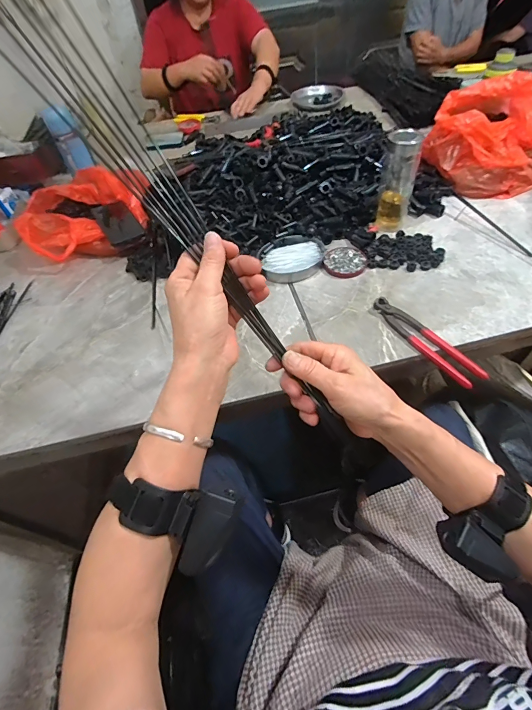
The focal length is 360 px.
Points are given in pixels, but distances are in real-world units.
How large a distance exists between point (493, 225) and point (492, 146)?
0.204 metres

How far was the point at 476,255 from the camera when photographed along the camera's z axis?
68.1 cm

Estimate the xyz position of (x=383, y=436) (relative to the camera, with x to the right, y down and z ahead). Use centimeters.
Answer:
(11.3, 7.8, 34.0)

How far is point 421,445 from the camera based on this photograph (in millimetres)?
330

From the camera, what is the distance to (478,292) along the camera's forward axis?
2.024ft

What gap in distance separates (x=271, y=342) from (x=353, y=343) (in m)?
0.264

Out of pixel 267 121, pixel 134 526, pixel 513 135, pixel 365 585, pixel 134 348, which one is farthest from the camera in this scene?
pixel 267 121

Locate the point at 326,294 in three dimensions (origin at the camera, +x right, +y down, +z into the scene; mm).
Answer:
(110, -111, 651)

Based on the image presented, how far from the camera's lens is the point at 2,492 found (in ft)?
2.414

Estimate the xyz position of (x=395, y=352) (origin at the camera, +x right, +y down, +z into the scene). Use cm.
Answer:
(20.3, -0.5, 55.5)

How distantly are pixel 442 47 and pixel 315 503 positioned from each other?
1.862 m

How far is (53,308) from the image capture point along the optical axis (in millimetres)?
686

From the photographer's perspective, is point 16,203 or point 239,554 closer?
point 239,554

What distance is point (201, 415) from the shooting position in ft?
0.996

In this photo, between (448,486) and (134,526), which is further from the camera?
(448,486)

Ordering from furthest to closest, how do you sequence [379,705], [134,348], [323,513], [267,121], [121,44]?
[121,44], [267,121], [323,513], [134,348], [379,705]

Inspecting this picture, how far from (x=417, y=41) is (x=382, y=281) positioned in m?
1.511

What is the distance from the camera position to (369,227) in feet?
2.506

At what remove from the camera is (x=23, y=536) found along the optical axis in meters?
0.785

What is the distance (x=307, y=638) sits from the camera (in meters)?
0.432

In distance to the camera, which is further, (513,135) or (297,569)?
(513,135)

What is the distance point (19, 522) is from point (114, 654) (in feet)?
2.309

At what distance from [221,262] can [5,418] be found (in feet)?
1.485
